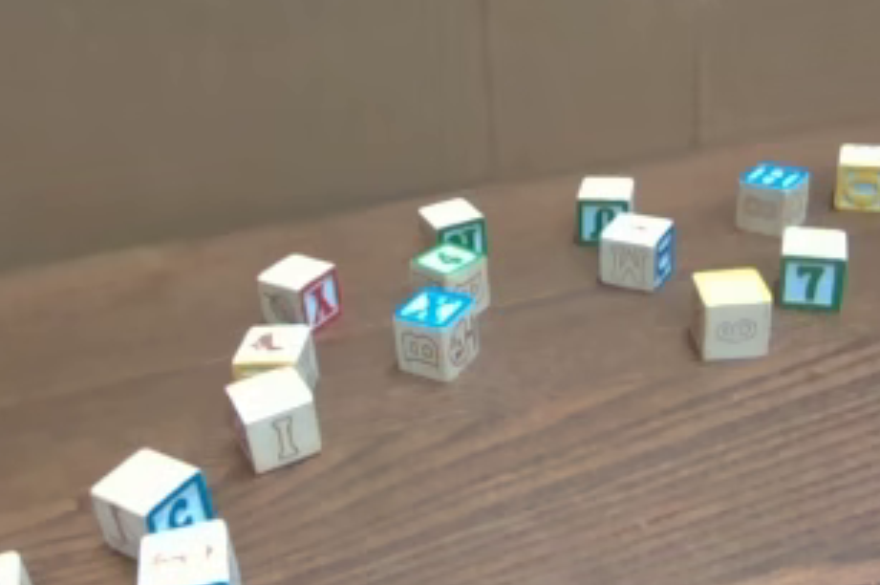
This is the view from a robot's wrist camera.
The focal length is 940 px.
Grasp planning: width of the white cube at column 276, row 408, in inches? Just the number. 1.2
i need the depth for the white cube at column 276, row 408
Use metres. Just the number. 0.384
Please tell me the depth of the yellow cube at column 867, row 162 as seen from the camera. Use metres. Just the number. 0.540
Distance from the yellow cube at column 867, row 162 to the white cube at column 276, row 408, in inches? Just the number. 14.9
